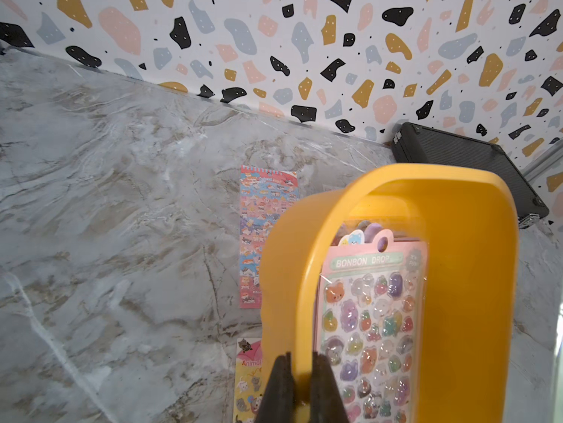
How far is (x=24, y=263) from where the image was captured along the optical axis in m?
0.27

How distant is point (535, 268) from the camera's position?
18.13 inches

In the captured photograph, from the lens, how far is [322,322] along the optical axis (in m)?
0.13

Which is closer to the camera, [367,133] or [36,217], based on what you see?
[36,217]

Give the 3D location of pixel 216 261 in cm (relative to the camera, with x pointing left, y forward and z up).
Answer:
(7.7, 31.4, -5.8)

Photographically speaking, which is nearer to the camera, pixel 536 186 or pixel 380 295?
pixel 380 295

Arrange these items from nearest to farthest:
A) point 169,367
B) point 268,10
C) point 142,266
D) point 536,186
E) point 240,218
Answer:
point 169,367 → point 142,266 → point 240,218 → point 268,10 → point 536,186

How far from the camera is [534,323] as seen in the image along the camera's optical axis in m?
0.38

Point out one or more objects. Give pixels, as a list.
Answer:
- red-and-pink sheet [264,232]

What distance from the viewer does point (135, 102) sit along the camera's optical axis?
0.44 m

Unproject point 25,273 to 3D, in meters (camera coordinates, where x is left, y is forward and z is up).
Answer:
(0.245, 0.264, -0.056)

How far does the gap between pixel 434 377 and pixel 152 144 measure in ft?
1.40

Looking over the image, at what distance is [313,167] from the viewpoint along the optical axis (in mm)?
457

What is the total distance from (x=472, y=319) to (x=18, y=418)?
34.3cm

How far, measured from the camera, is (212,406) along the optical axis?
0.766 feet

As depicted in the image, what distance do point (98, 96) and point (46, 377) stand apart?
0.36 meters

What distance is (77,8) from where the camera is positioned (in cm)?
42.2

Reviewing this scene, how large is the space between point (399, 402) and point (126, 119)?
18.52 inches
